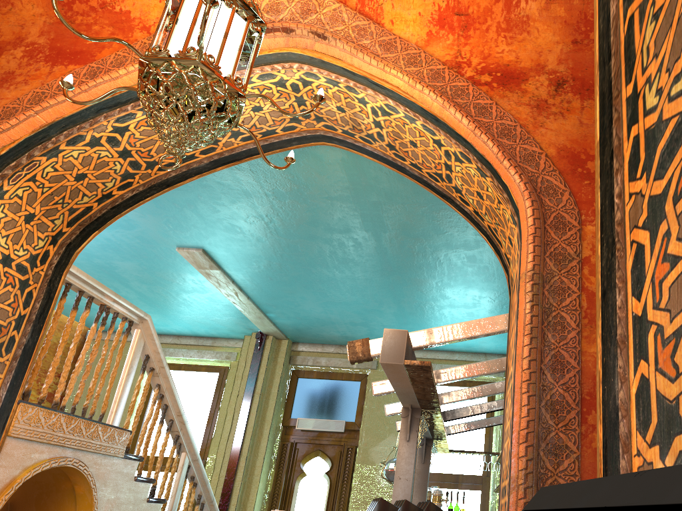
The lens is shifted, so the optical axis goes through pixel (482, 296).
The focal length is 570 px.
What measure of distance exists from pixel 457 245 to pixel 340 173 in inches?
71.5

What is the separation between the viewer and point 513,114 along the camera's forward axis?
3.81 metres

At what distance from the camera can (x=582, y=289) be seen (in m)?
3.34

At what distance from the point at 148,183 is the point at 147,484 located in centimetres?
325

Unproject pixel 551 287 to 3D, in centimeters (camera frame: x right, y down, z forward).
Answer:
(43, -5, 333)

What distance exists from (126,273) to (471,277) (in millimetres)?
5109

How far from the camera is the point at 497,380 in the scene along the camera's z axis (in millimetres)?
11180

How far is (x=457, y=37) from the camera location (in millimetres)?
3992

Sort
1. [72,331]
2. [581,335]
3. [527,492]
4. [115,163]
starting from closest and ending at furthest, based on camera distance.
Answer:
[527,492] < [581,335] < [115,163] < [72,331]

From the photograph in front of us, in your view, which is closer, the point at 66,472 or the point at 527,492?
the point at 527,492

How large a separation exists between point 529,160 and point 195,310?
8.04 metres

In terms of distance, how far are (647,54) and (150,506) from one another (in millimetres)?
6888

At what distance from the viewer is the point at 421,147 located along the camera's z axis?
172 inches

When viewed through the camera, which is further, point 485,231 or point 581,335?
point 485,231

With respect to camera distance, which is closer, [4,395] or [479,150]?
[479,150]

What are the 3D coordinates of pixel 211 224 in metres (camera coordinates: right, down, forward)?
(-3.19, -0.85, 6.75)

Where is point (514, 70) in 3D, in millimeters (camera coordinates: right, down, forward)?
(228, -1567, 3944)

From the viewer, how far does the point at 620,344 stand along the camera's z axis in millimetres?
897

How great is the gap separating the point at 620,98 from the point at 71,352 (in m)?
5.39

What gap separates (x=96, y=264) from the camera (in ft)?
26.5

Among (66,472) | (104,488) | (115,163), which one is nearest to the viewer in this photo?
(115,163)

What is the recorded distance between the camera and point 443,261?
7343 millimetres

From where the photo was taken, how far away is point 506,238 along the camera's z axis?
4.18 meters
